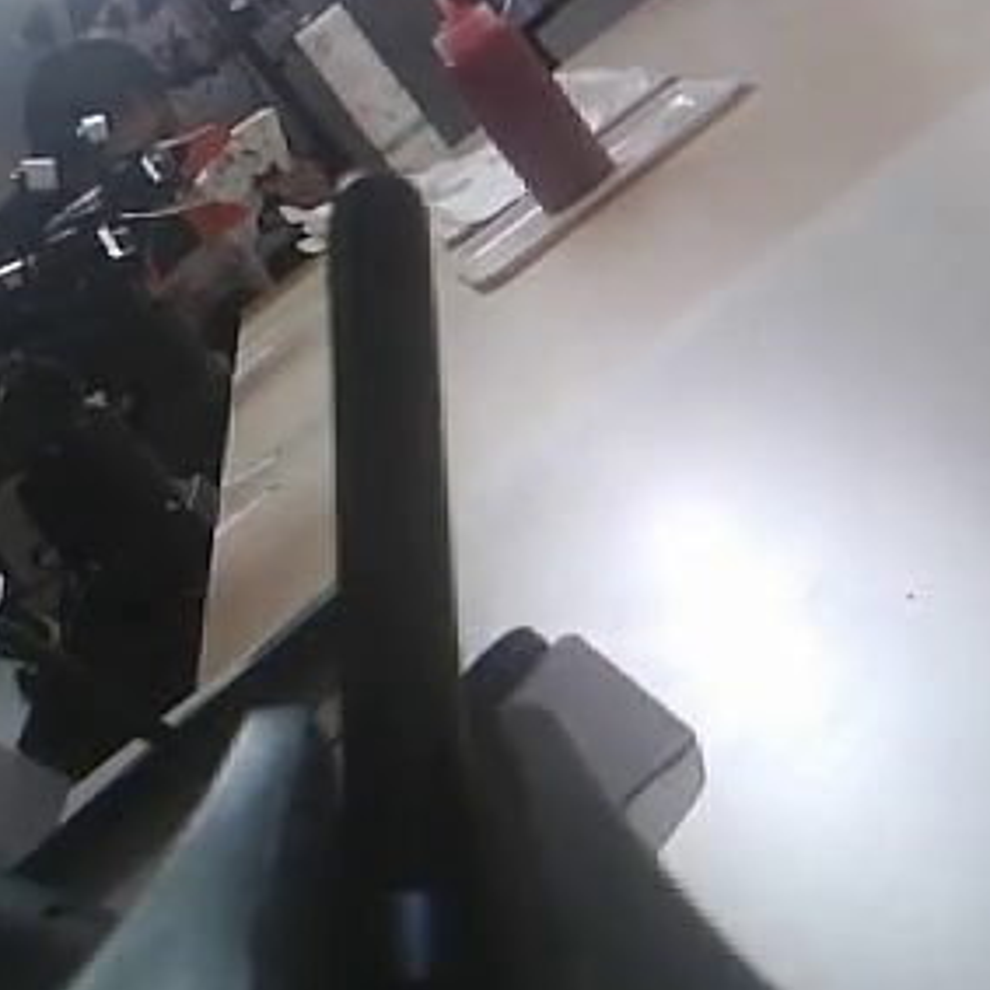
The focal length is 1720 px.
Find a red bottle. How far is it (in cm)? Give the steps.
Position in the image: (495, 64)
Edges: (476, 118), (547, 67)
Span in pixels = √((547 − 476)² + (118 − 67)²) = 87 px
Physical span ≈ 7.1 cm
Distance from the camera = focal length × physical span ÷ span in pixels = 1720 × 7.1 ÷ 87 = 140.4 cm
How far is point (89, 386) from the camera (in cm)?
131.1
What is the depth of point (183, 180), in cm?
180.3
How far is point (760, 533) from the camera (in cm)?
62.3
